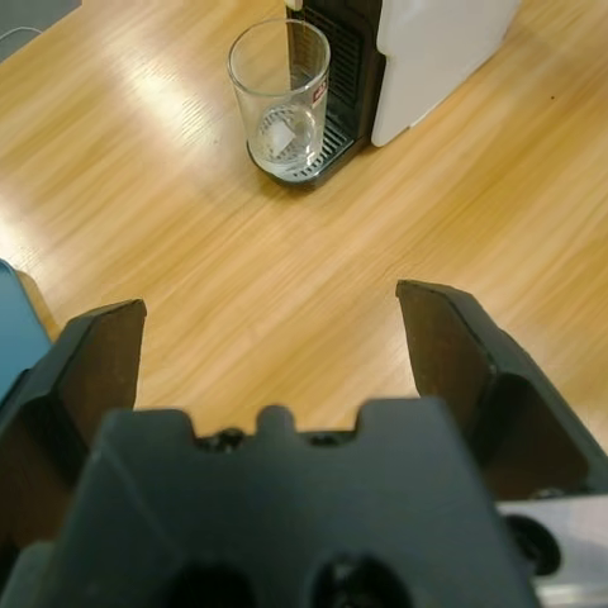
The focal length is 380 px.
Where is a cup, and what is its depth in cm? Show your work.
Position in the image: (279, 60)
Edge pixels: (237, 98), (326, 98)
Apparent size = 326 − 237 = 89 px
Real size ≈ 6.4 cm
Depth = focal length × real size ÷ apparent size = 380 × 6.4 ÷ 89 = 27.3 cm
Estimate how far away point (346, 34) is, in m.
0.259
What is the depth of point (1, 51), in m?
1.526
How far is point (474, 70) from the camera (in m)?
0.367
